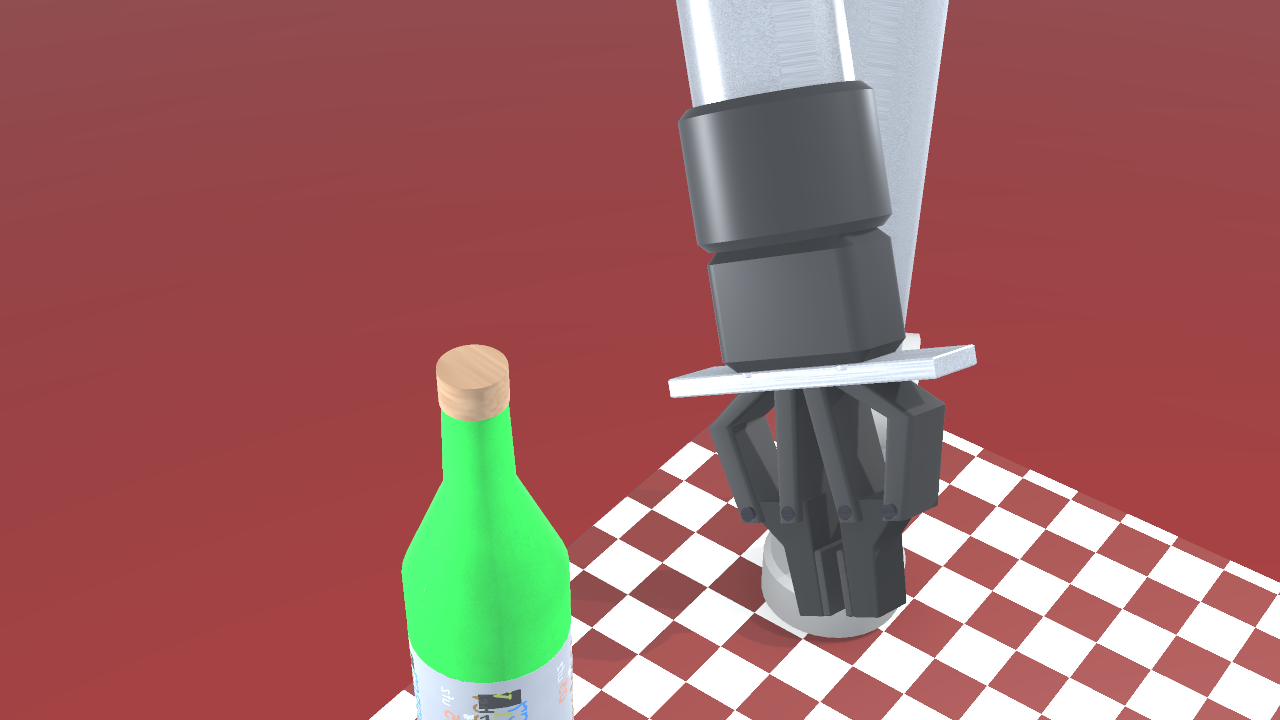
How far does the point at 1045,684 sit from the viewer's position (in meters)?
0.998

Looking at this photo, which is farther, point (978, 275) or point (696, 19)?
point (978, 275)

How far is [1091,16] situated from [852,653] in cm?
265.6

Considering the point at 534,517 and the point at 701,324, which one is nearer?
the point at 534,517

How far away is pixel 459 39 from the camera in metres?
3.341

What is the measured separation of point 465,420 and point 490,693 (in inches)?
5.63

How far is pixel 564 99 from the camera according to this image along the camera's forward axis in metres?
3.164

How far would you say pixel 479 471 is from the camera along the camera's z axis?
0.752 metres

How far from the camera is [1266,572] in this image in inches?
87.93

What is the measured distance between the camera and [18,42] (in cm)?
332.4

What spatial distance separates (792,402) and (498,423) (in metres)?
0.240

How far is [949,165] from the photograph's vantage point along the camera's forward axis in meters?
2.994

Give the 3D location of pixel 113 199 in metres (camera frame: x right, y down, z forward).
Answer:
(-0.858, -0.262, 2.900)

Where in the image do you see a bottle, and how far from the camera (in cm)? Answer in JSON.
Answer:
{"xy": [486, 567], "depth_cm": 77.0}

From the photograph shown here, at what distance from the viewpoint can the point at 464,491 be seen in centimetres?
75.9

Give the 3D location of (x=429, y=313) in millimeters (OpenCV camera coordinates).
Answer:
(-314, -69, 2657)

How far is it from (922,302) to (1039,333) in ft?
0.591

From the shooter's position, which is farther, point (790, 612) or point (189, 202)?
point (189, 202)
